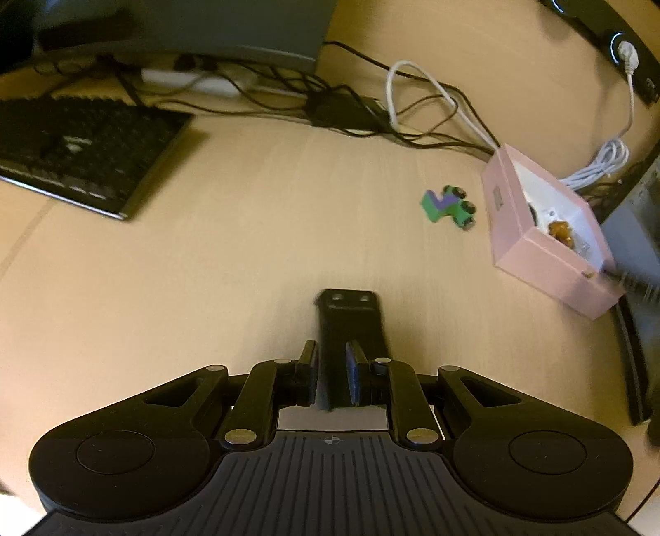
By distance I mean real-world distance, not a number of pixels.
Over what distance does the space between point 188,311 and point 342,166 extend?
0.734 ft

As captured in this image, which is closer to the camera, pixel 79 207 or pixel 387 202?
pixel 79 207

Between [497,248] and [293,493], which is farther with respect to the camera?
[497,248]

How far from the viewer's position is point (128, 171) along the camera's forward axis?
218 mm

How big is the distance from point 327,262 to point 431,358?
0.109 meters

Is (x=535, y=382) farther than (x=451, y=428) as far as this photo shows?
Yes

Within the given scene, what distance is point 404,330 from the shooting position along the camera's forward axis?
22.9cm

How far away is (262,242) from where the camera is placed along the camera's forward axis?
244mm

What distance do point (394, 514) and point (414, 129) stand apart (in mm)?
499

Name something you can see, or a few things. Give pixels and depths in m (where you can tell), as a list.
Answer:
- black keyboard (83,153): 0.210 m
- white cable (430,79)
- black plastic bracket (350,321)
- open pink box (537,255): 0.282 m

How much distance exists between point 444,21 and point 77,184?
46.7 cm

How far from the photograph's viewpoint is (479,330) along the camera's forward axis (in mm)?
248

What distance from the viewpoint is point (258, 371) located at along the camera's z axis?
0.090 m

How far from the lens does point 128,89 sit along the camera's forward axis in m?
0.328

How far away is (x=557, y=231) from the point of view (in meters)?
0.376

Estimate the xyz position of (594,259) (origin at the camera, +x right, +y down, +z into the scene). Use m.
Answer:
(0.371, -0.015, 0.329)

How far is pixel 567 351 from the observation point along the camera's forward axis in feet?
0.889

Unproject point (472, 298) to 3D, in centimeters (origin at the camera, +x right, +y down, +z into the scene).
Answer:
(12.8, 2.6, 26.8)
